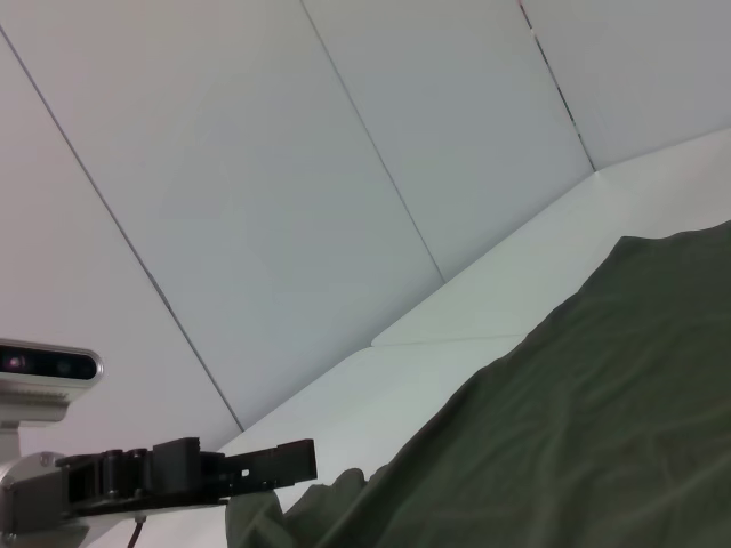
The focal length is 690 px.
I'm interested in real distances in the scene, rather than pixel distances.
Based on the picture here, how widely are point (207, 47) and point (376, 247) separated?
361 millimetres

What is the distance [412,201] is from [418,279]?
0.121m

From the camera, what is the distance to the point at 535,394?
545 millimetres

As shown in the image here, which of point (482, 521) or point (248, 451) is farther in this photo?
point (248, 451)

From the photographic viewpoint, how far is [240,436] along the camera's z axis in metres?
0.850

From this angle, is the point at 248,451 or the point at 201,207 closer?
the point at 248,451

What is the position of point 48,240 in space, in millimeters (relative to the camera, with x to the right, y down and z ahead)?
(-380, -43, 819)

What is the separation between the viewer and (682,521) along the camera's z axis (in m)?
0.341

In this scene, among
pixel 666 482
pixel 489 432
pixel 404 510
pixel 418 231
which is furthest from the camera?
pixel 418 231

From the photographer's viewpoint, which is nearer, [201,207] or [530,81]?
[201,207]

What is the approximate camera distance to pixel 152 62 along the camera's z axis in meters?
0.907

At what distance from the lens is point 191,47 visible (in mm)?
933

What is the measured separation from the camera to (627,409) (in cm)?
45.9

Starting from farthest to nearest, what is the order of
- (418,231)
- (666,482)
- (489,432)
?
(418,231), (489,432), (666,482)

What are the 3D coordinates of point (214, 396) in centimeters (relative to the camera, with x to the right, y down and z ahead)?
(-20.0, 15.2, 87.9)

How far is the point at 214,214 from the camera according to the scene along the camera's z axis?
36.11 inches

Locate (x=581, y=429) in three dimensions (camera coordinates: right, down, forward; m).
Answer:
(0.139, 0.101, 0.462)

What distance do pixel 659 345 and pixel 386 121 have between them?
0.644 metres

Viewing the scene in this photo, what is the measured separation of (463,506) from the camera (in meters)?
0.438

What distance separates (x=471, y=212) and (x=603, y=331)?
0.545 m

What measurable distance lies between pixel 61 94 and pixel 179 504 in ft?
2.283

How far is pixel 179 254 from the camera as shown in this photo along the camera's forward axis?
2.912 feet

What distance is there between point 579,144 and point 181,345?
76.2 cm
